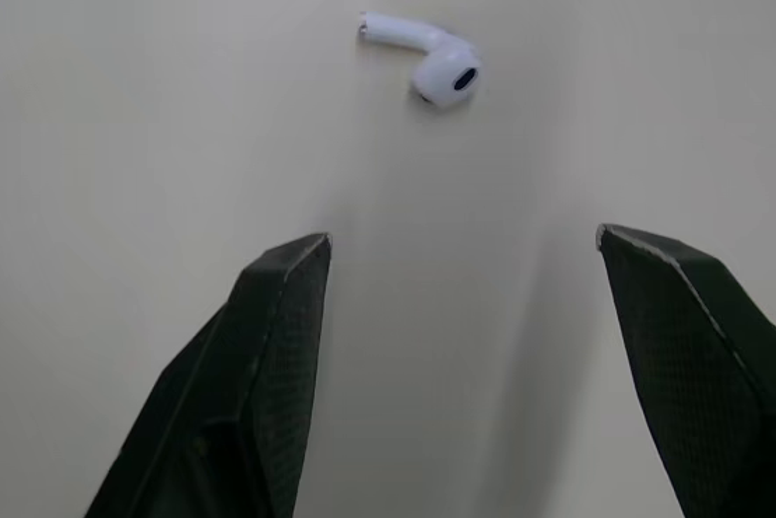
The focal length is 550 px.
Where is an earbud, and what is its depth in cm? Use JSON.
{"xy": [431, 56], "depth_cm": 12.7}
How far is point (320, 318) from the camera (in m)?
0.098
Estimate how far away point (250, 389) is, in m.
0.060
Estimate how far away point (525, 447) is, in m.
0.128
